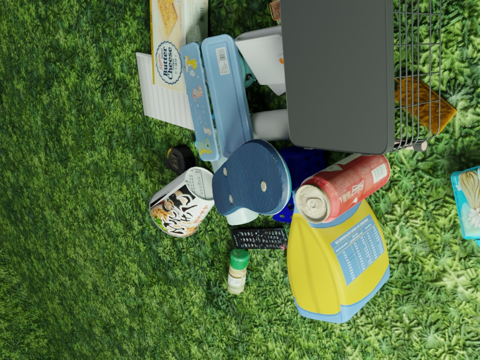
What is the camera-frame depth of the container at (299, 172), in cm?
78.0
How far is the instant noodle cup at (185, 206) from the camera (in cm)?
98.3
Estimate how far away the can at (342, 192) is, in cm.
65.9
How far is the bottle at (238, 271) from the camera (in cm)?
101.0
